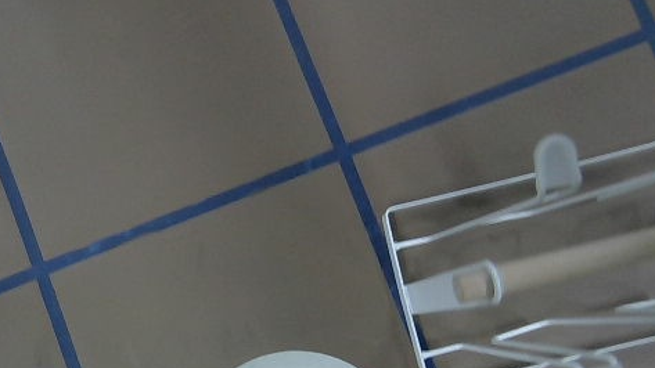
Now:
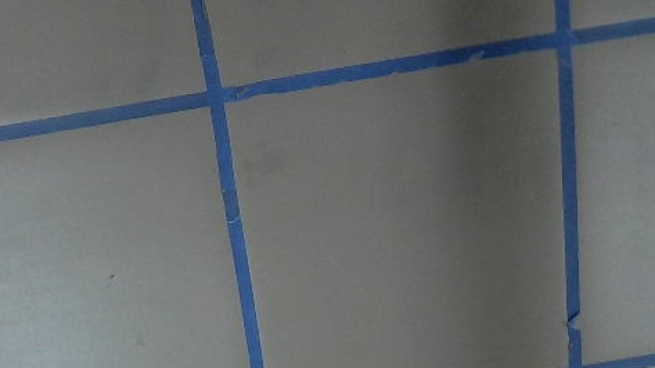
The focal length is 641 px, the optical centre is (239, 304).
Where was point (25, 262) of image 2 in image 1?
out of view
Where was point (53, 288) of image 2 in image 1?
out of view
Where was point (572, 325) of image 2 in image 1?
out of view
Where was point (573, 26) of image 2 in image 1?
out of view
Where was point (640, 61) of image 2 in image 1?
out of view
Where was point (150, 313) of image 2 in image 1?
out of view
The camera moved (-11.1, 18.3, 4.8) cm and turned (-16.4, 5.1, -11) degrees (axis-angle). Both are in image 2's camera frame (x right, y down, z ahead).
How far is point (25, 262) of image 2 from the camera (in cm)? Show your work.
Match in image 1: out of view, so can't triangulate
Depth by eye ≈ 45.9 cm
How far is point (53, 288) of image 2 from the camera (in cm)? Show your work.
Match in image 1: out of view, so can't triangulate
Depth by eye ≈ 46.4 cm
